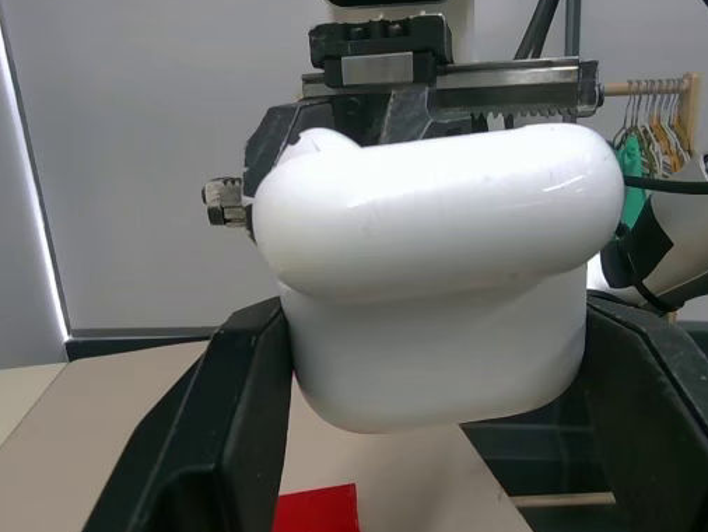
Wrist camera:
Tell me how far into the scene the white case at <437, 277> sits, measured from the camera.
76 mm

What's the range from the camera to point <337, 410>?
95 mm

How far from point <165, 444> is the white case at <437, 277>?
40 mm

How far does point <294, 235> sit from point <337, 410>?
37 mm

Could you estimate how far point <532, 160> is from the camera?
71 mm

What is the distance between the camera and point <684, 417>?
61 mm

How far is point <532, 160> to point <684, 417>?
37 mm

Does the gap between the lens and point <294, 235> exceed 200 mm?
nope

